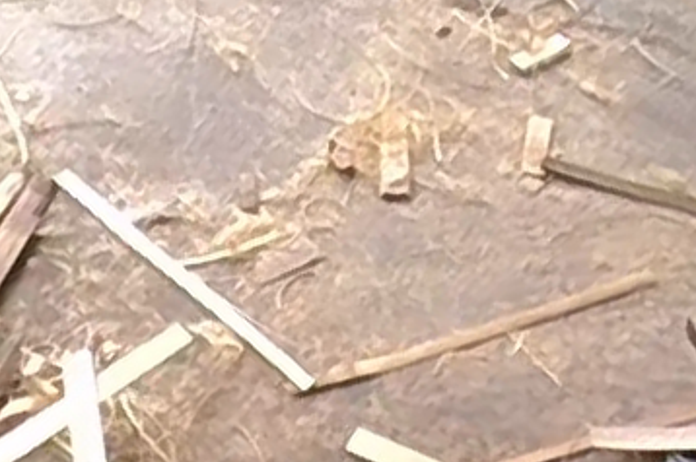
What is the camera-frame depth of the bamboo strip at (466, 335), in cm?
101.7
